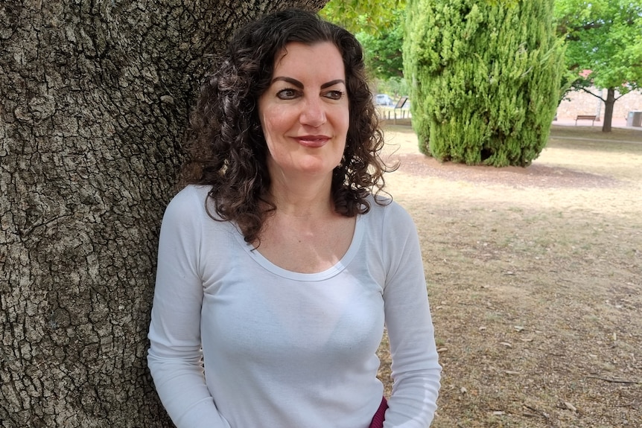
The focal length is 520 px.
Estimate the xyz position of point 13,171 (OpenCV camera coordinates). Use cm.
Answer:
(-78, -11, 131)

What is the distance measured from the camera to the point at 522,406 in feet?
10.2

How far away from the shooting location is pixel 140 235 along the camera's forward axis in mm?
1524

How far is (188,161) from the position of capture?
165 centimetres

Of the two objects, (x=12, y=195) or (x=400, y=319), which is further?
(x=400, y=319)

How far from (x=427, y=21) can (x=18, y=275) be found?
1121cm

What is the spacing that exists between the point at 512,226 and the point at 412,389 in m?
6.10

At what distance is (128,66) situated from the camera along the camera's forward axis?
1.48 m

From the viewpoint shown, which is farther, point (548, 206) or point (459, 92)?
point (459, 92)

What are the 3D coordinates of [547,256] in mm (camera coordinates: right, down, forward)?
(2584, 485, 5930)

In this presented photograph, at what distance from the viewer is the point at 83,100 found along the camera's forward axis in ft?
4.59

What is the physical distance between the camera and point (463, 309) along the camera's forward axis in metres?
4.46

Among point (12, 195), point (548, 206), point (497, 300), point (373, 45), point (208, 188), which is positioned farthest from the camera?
point (373, 45)

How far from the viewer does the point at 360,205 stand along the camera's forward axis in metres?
1.64

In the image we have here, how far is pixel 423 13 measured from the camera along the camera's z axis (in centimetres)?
1127

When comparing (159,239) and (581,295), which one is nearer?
(159,239)

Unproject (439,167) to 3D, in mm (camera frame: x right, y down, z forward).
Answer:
(2848, -1114, 12516)

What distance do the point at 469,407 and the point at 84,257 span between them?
252 centimetres

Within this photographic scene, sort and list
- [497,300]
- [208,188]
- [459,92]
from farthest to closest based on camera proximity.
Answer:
[459,92] > [497,300] > [208,188]

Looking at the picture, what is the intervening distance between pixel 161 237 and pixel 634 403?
308cm

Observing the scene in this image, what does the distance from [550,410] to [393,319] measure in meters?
2.03

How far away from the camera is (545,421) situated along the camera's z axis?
2.95 m

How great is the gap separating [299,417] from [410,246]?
58 cm
